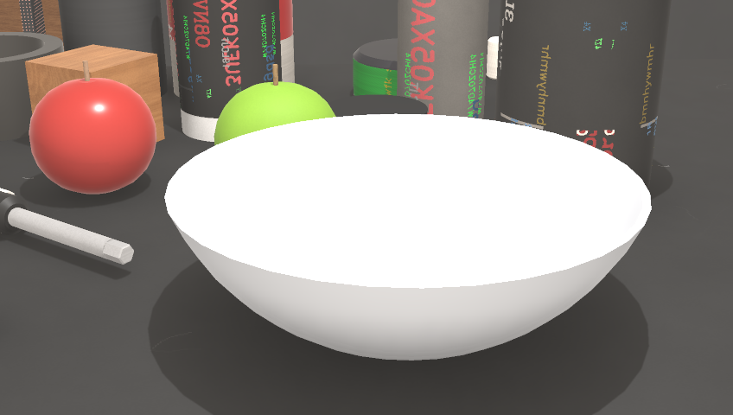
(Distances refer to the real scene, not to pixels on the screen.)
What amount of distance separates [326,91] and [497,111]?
0.228m

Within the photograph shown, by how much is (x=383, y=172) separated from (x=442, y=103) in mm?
127

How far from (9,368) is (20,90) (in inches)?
11.15

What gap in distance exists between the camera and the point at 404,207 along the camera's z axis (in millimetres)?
423

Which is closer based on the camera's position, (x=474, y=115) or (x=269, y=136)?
(x=269, y=136)

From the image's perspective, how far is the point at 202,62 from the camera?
1.803 feet

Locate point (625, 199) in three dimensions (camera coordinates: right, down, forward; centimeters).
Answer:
(9.8, -0.3, 35.2)

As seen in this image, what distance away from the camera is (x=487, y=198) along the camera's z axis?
16.35 inches

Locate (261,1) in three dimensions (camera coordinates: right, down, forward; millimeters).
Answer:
(-61, -120, 545)

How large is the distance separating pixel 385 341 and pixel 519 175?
0.142 m

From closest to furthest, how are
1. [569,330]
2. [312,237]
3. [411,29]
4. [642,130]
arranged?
[569,330], [312,237], [642,130], [411,29]

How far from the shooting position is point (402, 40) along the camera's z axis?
1.782 ft

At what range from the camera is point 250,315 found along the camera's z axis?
364 millimetres

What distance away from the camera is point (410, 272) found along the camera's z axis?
1.278 feet

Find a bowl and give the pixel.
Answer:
(407, 228)

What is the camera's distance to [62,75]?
0.523 metres

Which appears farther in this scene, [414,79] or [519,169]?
[414,79]

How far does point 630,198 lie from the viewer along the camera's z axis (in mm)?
348
